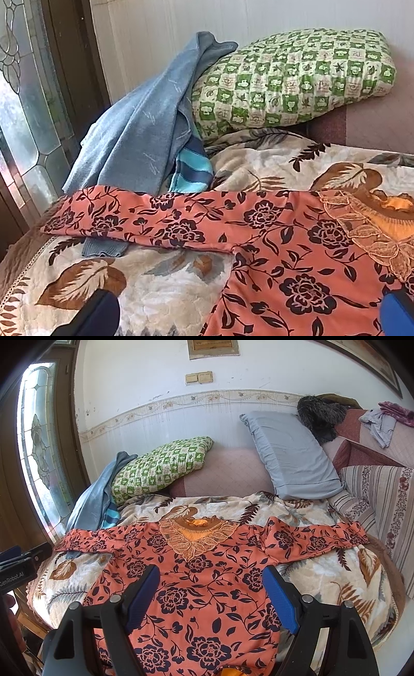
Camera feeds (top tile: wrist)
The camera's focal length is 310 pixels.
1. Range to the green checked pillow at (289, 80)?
About 67.0 centimeters.
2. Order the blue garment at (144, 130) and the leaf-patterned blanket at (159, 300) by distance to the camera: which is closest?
The leaf-patterned blanket.
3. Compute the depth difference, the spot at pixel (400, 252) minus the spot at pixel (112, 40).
About -83.8 centimeters.
